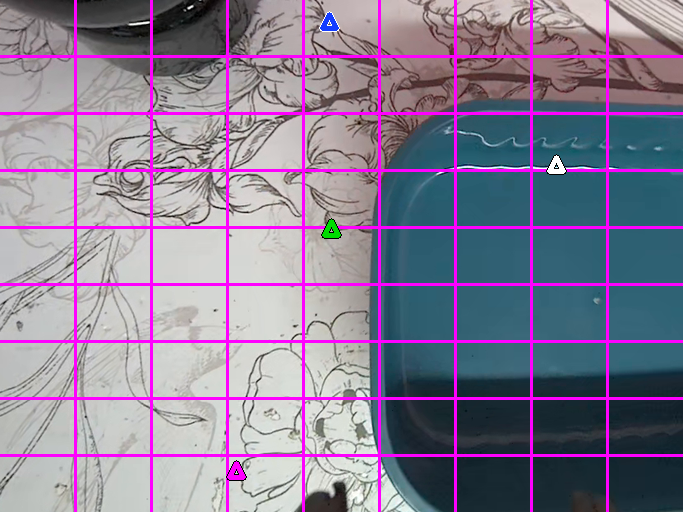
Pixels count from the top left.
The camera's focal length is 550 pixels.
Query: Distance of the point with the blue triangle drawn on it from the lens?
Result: about 288 mm
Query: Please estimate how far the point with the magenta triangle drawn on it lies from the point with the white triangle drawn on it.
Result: about 213 mm
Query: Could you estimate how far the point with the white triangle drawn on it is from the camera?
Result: about 276 mm
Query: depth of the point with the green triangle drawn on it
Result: about 287 mm
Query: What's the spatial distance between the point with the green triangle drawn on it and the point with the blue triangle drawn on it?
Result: about 101 mm
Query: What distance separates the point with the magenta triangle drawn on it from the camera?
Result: about 289 mm
